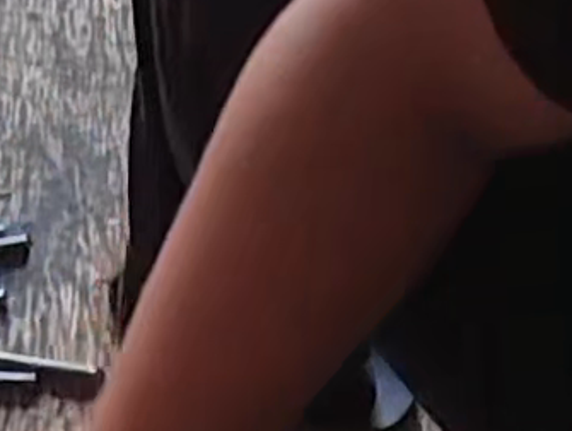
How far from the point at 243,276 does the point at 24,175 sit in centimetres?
59.6

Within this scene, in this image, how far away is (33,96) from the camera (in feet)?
3.041

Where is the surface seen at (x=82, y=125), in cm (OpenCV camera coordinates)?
(-18.4, -8.1, 91.9)

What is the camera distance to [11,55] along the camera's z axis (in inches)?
37.30

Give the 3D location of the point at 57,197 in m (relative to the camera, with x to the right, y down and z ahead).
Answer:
(-0.197, -0.015, 0.873)

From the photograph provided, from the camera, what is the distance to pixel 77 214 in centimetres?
86.6

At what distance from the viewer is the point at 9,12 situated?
97.0 centimetres

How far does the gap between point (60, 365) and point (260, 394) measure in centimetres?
47.6

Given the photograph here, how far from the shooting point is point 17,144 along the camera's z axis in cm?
90.1

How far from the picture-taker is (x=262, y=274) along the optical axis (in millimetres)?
331

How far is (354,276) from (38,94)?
65.8 cm

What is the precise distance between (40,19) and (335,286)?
710mm

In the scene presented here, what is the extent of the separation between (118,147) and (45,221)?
0.328ft

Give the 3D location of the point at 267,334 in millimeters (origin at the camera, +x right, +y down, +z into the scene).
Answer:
(-6, 40, 339)

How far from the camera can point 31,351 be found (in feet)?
2.618

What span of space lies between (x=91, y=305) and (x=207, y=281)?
505 mm

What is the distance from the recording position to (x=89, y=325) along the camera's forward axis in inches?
31.70

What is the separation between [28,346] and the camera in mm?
799
